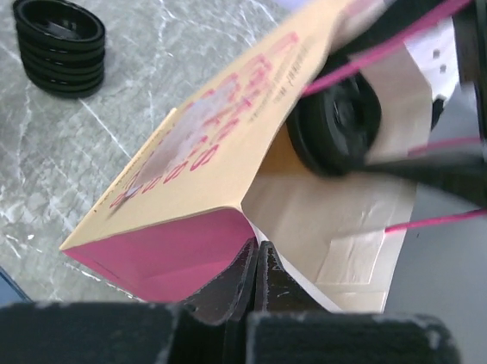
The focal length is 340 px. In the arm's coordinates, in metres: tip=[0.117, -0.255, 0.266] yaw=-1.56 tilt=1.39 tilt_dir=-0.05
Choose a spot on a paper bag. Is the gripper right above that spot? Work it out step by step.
Paper bag: pixel (217, 180)
Where the gripper would land: (198, 332)
Offset right in the image ≈ -0.023 m (as if seen from straight overhead; perspective puts the point's pixel right of the landing spot)
Offset up in the image ≈ 0.024 m
Image right, in the arm's axes = (cos(yaw), sin(yaw)) = (cos(-1.56), sin(-1.56)) = (0.011, -1.000)
Image up, in the arm's axes = (-sin(yaw), cos(yaw)) = (1.000, 0.011)
Move = offset right × image right + offset up × image up = -0.023 × (0.011, -1.000) + 0.024 × (1.000, 0.011) = (0.024, 0.023) m
Goal = tip + move = (0.117, -0.255) + (0.024, 0.023) = (0.141, -0.232) m
Distance to move = √(0.024² + 0.023²) = 0.033 m
Lined up (within 0.02 m)? 0.033 ≥ 0.02, so no
